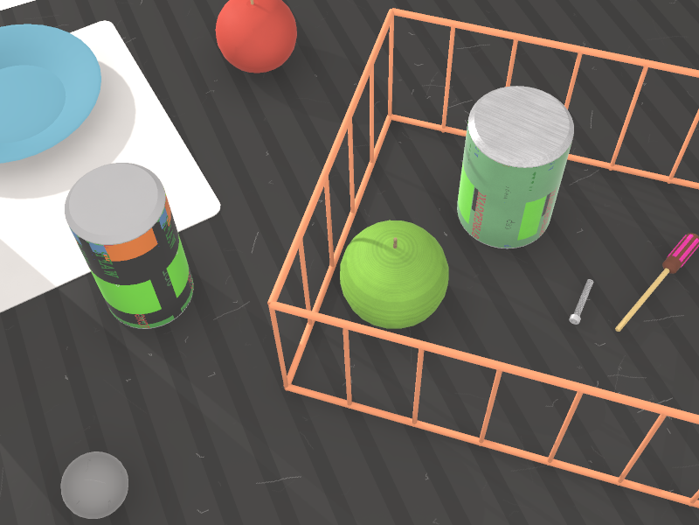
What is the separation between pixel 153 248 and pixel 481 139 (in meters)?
0.235

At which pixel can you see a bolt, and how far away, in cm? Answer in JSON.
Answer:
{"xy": [581, 303], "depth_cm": 69.2}

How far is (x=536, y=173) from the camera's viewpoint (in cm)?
64.3

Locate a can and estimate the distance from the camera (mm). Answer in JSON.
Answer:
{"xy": [513, 165], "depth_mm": 636}

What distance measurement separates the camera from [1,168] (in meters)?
0.778

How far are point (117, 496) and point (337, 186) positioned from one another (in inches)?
11.87

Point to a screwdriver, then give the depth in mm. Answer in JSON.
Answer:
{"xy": [668, 267], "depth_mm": 702}

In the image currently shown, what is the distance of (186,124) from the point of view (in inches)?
31.52

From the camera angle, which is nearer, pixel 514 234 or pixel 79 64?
pixel 514 234

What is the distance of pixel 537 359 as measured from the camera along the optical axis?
0.675 metres

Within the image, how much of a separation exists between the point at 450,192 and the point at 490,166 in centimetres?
11.0

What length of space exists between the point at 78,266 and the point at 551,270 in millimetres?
366

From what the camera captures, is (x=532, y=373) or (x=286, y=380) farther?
(x=286, y=380)

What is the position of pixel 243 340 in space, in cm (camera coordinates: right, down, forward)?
(-7.8, 5.8, 68.8)

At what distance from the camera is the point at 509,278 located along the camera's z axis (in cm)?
71.2

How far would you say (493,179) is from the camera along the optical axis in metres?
0.656

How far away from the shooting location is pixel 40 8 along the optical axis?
2.892ft

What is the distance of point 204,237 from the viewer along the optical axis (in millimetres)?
738

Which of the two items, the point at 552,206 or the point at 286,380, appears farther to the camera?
the point at 552,206

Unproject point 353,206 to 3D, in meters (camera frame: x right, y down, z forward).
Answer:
(0.003, -0.044, 0.733)
